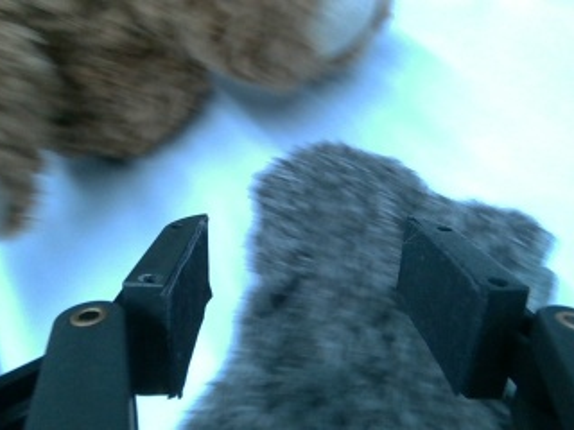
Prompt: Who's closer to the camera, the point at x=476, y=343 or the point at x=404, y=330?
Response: The point at x=476, y=343.

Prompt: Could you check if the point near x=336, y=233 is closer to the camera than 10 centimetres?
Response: No.

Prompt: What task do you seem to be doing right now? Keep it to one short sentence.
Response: I seem to be reaching to pick up a grey fuzzy item.

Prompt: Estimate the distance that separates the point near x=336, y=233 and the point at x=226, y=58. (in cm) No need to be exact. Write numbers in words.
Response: Nine centimetres.

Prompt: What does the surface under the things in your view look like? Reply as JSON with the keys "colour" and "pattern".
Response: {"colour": "white with pale blue and green tints", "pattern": "plain"}

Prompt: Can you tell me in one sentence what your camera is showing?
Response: My two dark gripper fingers are open over a grey fuzzy item on a pale, bluish-white surface, with a blurry brown furry item at the upper left.

